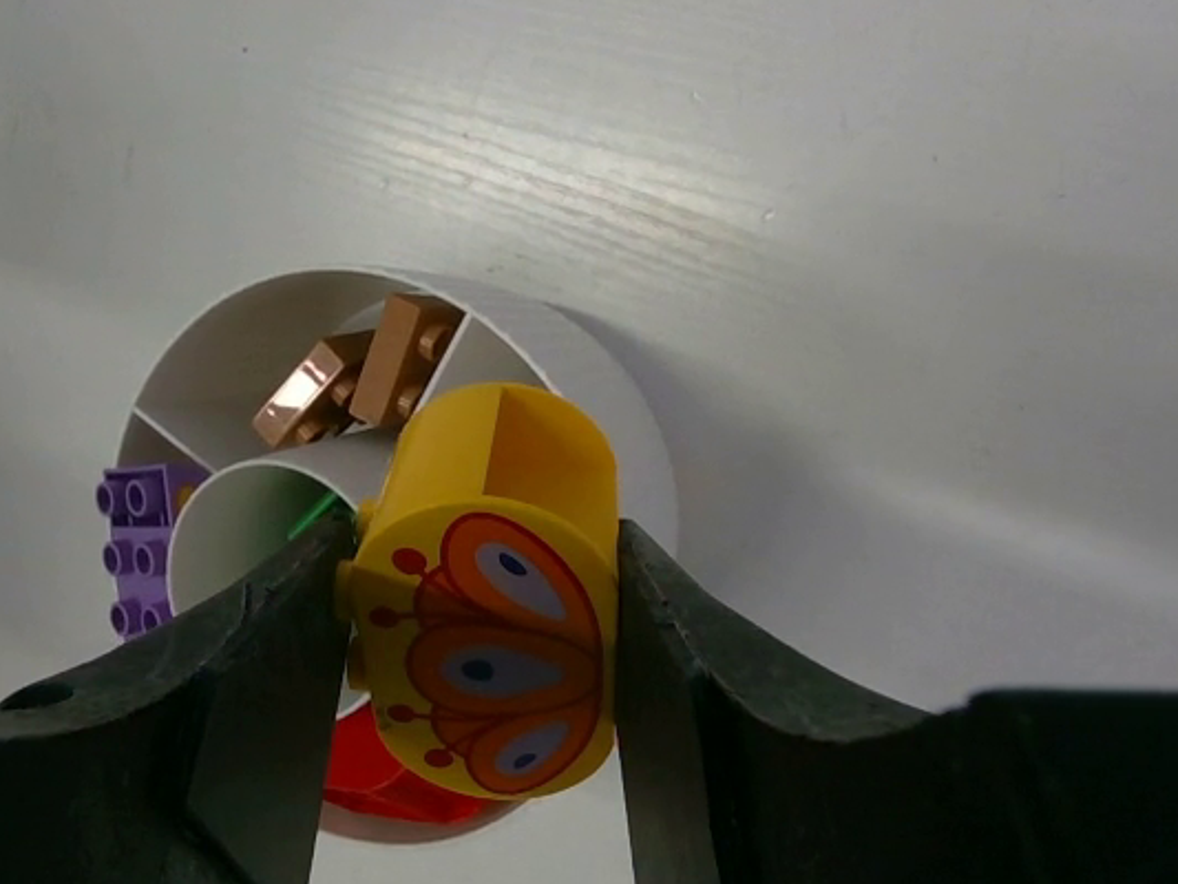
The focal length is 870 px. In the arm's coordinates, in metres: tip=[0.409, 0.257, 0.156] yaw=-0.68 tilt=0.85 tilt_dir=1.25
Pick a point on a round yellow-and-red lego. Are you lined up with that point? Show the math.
Round yellow-and-red lego: pixel (491, 593)
Where the gripper would land, going straight down: (477, 536)
Gap right in the picture ≈ 0.011 m
Gap up in the picture ≈ -0.004 m
Picture right, in the arm's axes = (cos(yaw), sin(yaw)) = (cos(-0.68), sin(-0.68)) = (0.778, -0.629)
Picture up, in the arm's axes = (-sin(yaw), cos(yaw)) = (0.629, 0.778)
Move = gap right · picture right + gap up · picture up = 0.011 · (0.778, -0.629) + (-0.004) · (0.629, 0.778) = (0.006, -0.010) m
New position = tip + move = (0.409, 0.257) + (0.006, -0.010) = (0.415, 0.247) m
Length of the move = √(0.006² + (-0.010)²) = 0.012 m
Lined up (within 0.02 m)? 0.012 < 0.02, so yes
